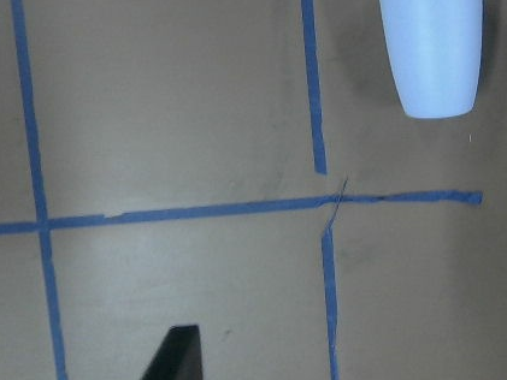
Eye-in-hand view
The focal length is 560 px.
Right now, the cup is 11.5 inches from the gripper tips.
